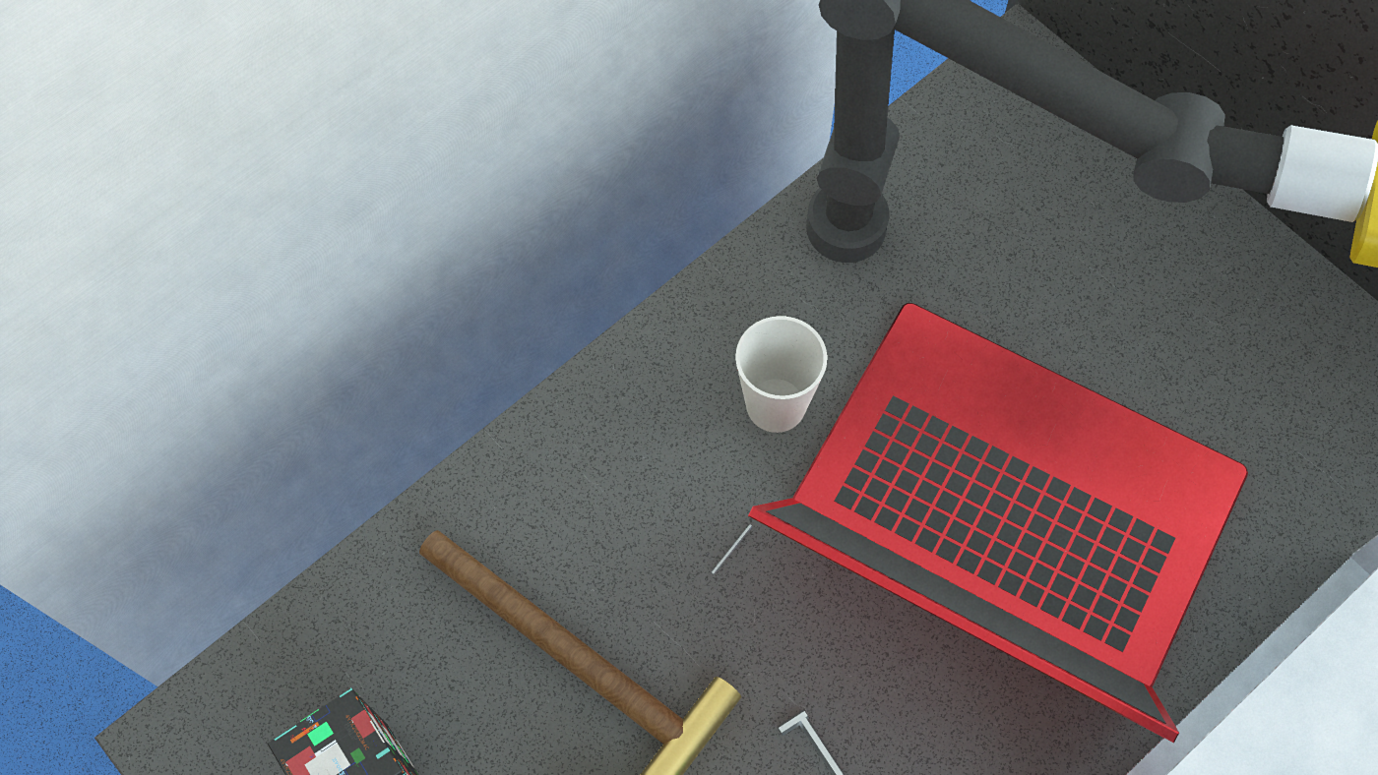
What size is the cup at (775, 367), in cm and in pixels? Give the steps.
Actual size ≈ 9.4 cm
Edges: (751, 419), (799, 320)
Size in pixels = √((799 - 751)² + (419 - 320)²) = 110 px
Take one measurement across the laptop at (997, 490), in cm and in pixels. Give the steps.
Actual size ≈ 32.6 cm
Edges: (843, 409), (1193, 595)
Size in pixels = √((1193 - 843)² + (595 - 409)²) = 396 px
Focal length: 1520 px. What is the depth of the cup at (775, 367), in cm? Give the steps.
Distance from the camera = focal length · actual size / size in pixels = 1520 · 9.4 / 110 = 129.9 cm
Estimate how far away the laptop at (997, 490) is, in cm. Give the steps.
Distance from the camera = focal length · actual size / size in pixels = 1520 · 32.6 / 396 = 125.1 cm
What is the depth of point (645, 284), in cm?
197.4
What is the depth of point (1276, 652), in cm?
122.7
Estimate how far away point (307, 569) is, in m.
1.274
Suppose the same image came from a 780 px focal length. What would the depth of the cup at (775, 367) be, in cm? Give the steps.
Distance from the camera = focal length · actual size / size in pixels = 780 · 9.4 / 110 = 66.7 cm
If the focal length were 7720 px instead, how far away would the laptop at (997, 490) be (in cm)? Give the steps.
Distance from the camera = focal length · actual size / size in pixels = 7720 · 32.6 / 396 = 635.5 cm
